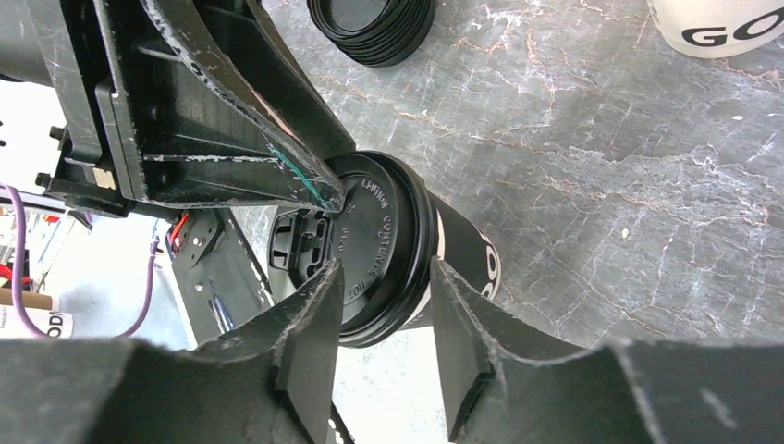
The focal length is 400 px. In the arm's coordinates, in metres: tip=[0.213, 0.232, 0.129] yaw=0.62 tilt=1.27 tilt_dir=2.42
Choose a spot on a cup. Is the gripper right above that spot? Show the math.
Cup: at (396, 227)
Spot straight below the gripper: (392, 270)
Gap right in the image ≈ 0.002 m
Gap up in the image ≈ 0.015 m
Image right, in the arm's axes = (cos(yaw), sin(yaw)) = (cos(0.62), sin(0.62)) = (0.814, 0.581)
Image up, in the arm's axes = (-sin(yaw), cos(yaw)) = (-0.581, 0.814)
Move = gap right * image right + gap up * image up = 0.002 * (0.814, 0.581) + 0.015 * (-0.581, 0.814) = (-0.007, 0.013) m
Goal = tip + move = (0.213, 0.232) + (-0.007, 0.013) = (0.206, 0.245) m
Length of the move = sqrt((-0.007)^2 + 0.013^2) = 0.015 m
Lined up (within 0.02 m)? 0.015 < 0.02, so yes
